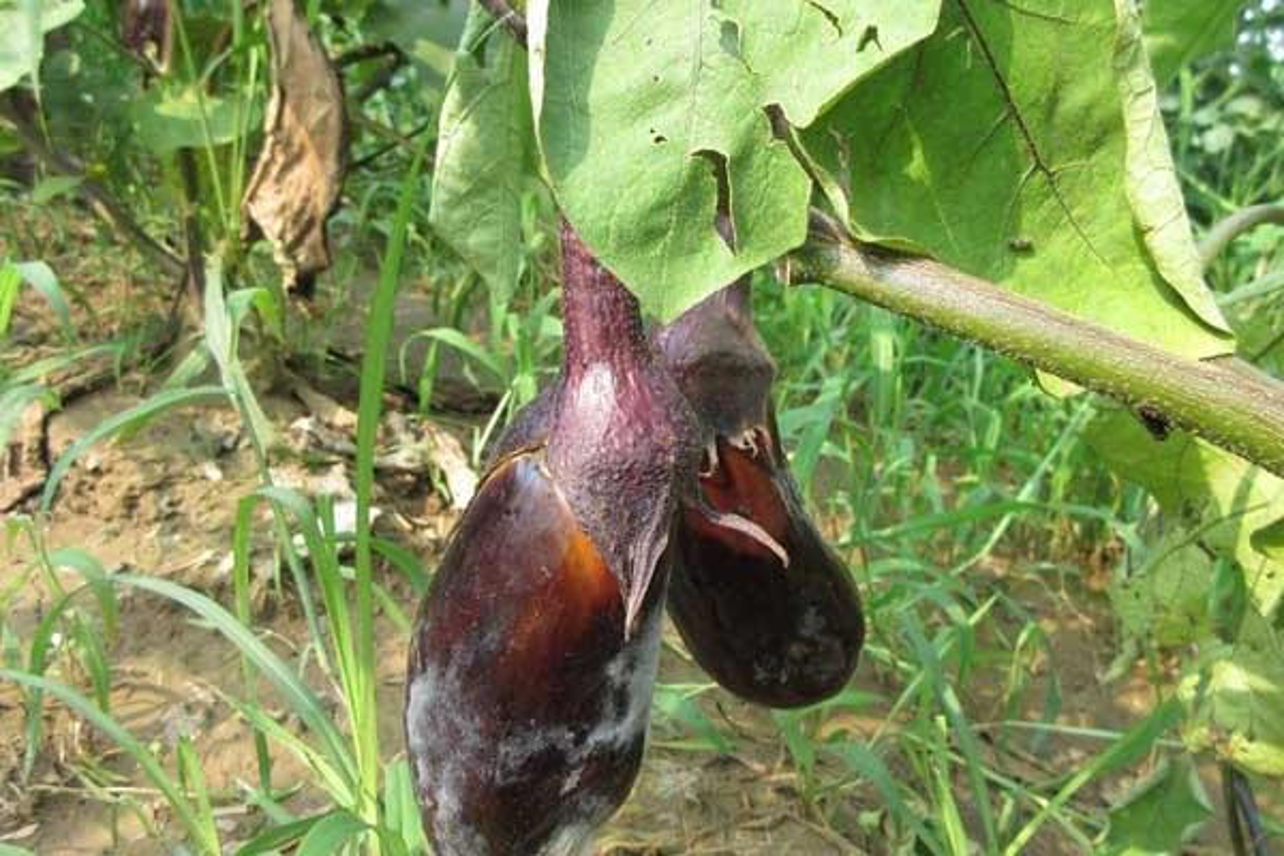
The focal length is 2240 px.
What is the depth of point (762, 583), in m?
0.69
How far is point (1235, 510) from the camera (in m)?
0.83
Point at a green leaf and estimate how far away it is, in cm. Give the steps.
Location: (484, 157)
Opposite edges: (480, 7), (486, 283)
Apparent span = sqrt((486 - 480)^2 + (283 - 7)^2) = 276 px
Real span ≈ 8.2 cm
Distance = focal length * real span / apparent span = 2240 * 8.2 / 276 = 66.6 cm
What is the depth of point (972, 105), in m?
0.62
